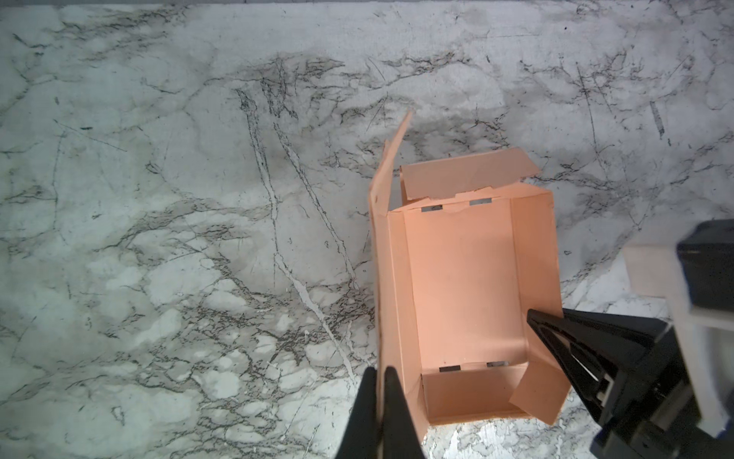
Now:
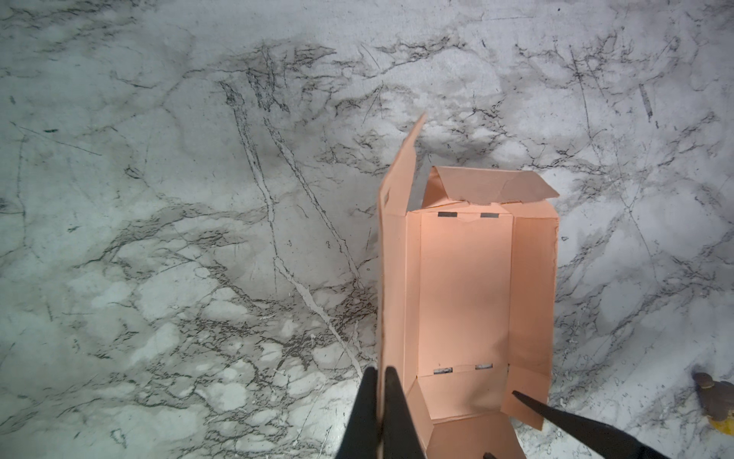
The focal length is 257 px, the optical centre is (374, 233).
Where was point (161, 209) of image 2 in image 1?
[174, 202]
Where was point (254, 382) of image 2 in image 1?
[247, 373]
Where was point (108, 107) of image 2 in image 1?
[136, 109]
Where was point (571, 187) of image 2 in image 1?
[575, 201]
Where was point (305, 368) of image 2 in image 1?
[297, 364]
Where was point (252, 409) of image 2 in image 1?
[244, 399]
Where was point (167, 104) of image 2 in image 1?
[187, 108]
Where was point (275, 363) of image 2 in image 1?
[269, 356]
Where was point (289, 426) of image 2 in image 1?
[278, 420]
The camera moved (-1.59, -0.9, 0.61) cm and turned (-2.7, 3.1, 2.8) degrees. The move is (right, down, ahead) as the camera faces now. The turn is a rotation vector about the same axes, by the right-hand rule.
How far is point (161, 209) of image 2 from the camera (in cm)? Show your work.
Match in image 1: (174, 202)
Lens distortion: small
Without the rotation = (174, 202) rotated by (2.7, -3.1, -2.8) degrees = (148, 199)
Disparity in x = 148 − 161 = -13 px
Pixels from centre = 148 − 374 = -226 px
Depth = (focal length × move right − pixels from centre × move ahead) / disparity = (257 × (-1.59) − (-226) × 0.61) / (-13) = (-408.63 − (-137.86)) / (-13) = -270.77 / (-13) = 20.8 cm
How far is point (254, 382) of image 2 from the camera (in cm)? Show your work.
Match in image 1: (247, 373)
Lens distortion: small, but non-square pixels can throw off triangulation
Depth by eye ≈ 21.8 cm
